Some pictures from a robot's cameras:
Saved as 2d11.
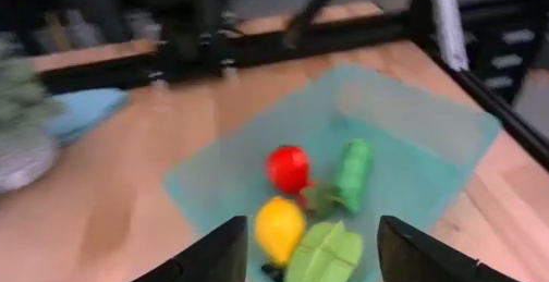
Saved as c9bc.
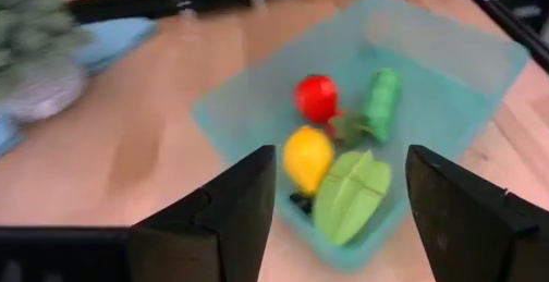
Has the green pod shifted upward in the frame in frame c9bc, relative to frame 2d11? yes
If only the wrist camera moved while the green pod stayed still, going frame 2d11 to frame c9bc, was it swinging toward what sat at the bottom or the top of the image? the bottom
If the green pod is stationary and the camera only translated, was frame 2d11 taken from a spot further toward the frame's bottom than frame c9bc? no
